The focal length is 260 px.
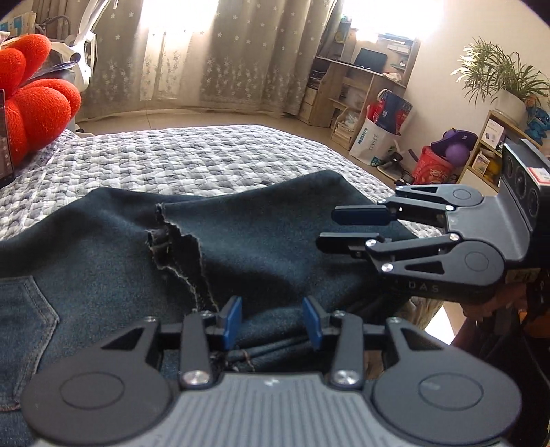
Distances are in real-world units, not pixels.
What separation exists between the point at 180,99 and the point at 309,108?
3.887 ft

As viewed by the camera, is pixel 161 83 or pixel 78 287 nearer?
pixel 78 287

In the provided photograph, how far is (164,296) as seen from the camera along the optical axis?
16.5 centimetres

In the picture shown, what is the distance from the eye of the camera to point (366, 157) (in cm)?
175.6

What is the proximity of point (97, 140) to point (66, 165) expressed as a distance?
10.9 centimetres

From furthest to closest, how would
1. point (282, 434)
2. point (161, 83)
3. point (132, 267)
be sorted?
point (161, 83), point (132, 267), point (282, 434)

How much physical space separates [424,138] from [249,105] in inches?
58.43

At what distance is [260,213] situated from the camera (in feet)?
0.739

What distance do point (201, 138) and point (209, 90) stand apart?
1763 mm

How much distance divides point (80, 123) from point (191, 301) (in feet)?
6.592

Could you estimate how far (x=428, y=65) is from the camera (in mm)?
1295

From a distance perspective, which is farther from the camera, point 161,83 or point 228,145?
point 161,83

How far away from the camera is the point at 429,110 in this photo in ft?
4.675

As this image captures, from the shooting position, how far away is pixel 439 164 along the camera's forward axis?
1300 millimetres

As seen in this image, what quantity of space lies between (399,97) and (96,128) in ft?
6.948

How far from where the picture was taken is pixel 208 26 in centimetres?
138.4

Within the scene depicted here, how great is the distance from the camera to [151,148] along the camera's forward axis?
14.19 inches

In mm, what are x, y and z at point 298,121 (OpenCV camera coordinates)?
(268, -1178, 2306)

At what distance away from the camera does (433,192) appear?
19.8cm

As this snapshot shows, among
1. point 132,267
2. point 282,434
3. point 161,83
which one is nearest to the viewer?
point 282,434

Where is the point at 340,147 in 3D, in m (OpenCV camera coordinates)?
(0.562, -0.760, 1.923)

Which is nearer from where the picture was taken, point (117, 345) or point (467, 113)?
point (117, 345)

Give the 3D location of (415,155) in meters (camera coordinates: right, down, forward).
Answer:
(1.059, -0.630, 1.592)
